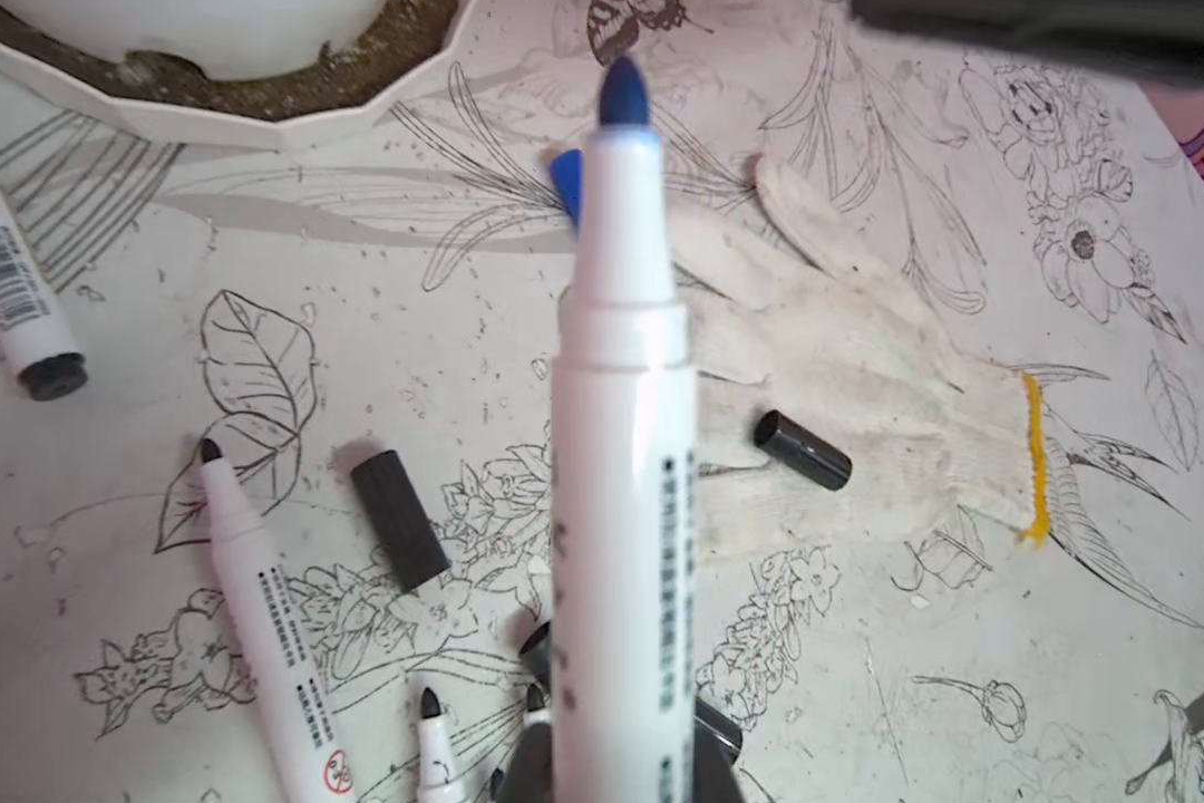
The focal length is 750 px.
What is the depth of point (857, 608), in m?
0.27
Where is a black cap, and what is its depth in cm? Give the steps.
Position in the image: (401, 523)
Edge pixels: (369, 458), (427, 579)
Span in the image = sqrt((427 - 369)**2 + (579 - 458)**2) = 134 px
Physical span ~ 3.4 cm
Depth = focal length * physical span / span in the image = 750 * 3.4 / 134 = 19.0 cm
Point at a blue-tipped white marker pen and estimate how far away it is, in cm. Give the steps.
Position in the image: (624, 375)
Edge pixels: (555, 542), (693, 543)
Span in the image = sqrt((693 - 555)**2 + (543 - 542)**2) = 138 px
Physical span ~ 1.3 cm
Depth = focal length * physical span / span in the image = 750 * 1.3 / 138 = 7.1 cm
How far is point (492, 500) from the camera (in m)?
0.22
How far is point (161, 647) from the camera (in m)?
0.18
